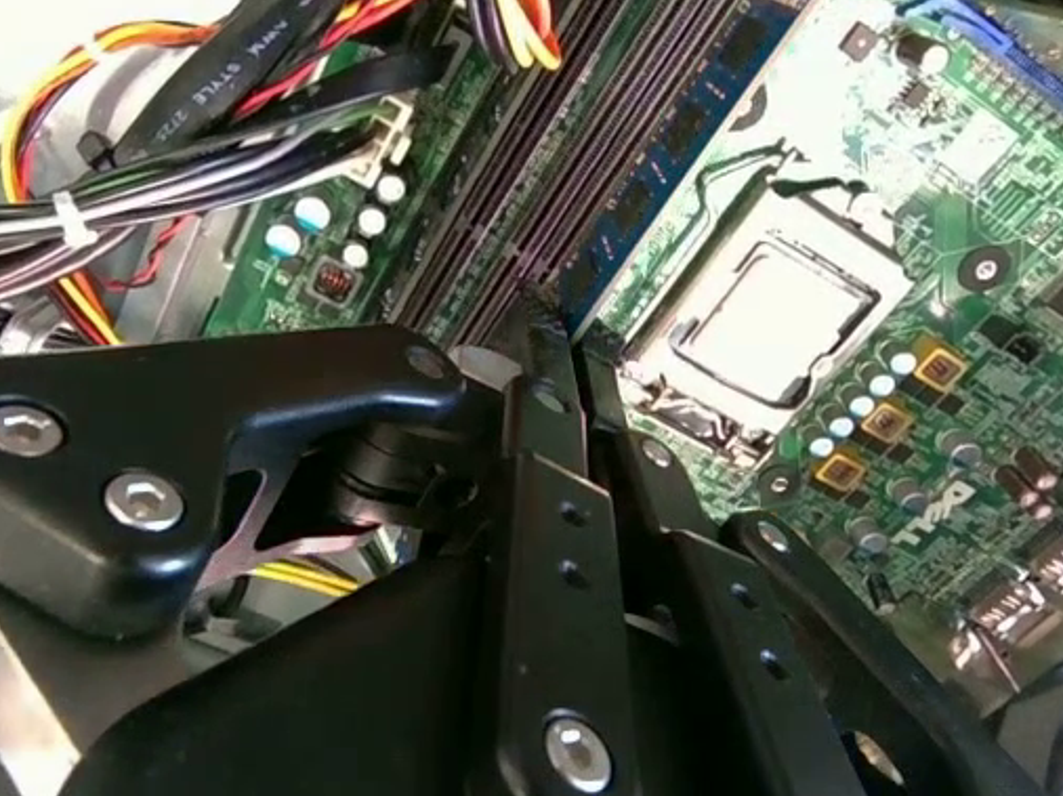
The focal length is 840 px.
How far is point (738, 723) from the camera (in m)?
0.075
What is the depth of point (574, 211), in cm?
18.6
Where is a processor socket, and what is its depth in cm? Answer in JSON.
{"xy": [782, 290], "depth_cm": 19.5}
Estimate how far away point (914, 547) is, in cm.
24.4
